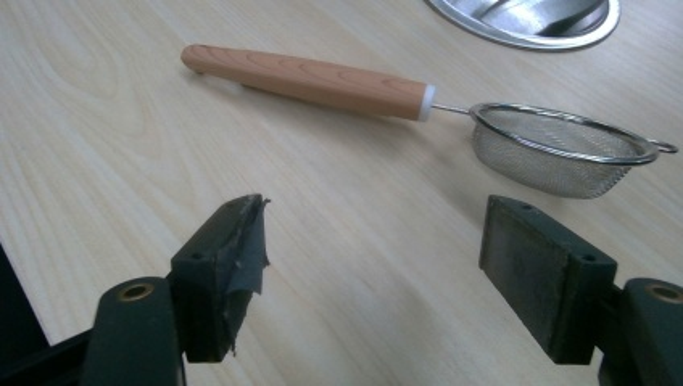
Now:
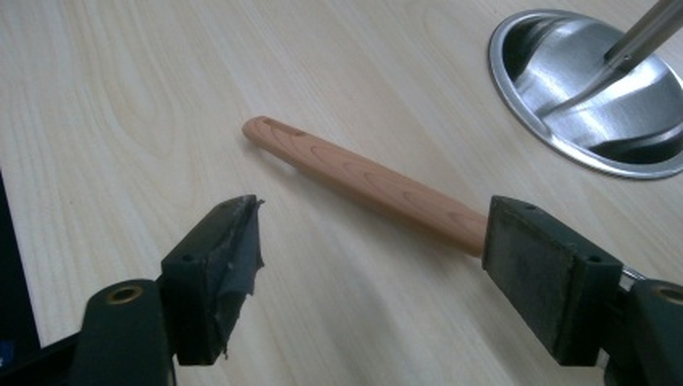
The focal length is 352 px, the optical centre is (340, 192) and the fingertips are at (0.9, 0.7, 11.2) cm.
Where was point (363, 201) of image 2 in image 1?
[304, 92]
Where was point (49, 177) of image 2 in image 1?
out of view
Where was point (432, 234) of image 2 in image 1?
[371, 104]
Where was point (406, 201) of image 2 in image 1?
[341, 80]
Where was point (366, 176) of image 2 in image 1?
[301, 67]
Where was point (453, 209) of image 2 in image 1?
[385, 77]
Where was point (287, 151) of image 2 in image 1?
[227, 66]
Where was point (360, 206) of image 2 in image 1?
[302, 102]
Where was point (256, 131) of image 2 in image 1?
[194, 54]
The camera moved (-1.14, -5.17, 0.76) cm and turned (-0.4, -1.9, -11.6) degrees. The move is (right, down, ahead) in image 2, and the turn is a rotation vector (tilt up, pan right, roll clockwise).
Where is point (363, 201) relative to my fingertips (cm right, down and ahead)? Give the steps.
In image 1: (304, 92)
Lens distortion: small
Corrected for the turn = (304, 92) rotated by (0.4, 1.9, 11.6) degrees = (337, 86)
Shift in y = 86 - 201 = -115 px
Pixels from centre = 86 - 192 = -106 px
Depth = (focal length * move down - pixels from centre * move ahead) / shift = (352 * (-5.17) - (-106) * 0.76) / (-115) = (-1819.84 - (-80.56)) / (-115) = -1739.28 / (-115) = 15.1 cm
Right of the camera = (x - centre x) * depth / focal length = (363 - 340) * 15.1 / 352 = 1.0 cm
Down from the camera = (y - centre y) * depth / focal length = (201 - 192) * 15.1 / 352 = 0.4 cm
Offset = (right, down, depth) - fingertips = (1.0, 0.4, 15.1) - (0.9, 0.7, 11.2) = (0.1, -0.3, 3.9) cm
Between the fingers? no
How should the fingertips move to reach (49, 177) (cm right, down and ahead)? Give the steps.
In image 1: out of view, so can't triangulate
Depth ~ 15.2 cm
Right of the camera ~ -12.8 cm
Down from the camera ~ -0.7 cm
Offset = (right, down, depth) - fingertips = (-12.8, -0.7, 15.2) - (0.9, 0.7, 11.2) = (-13.7, -1.4, 4.0) cm
Between the fingers? no
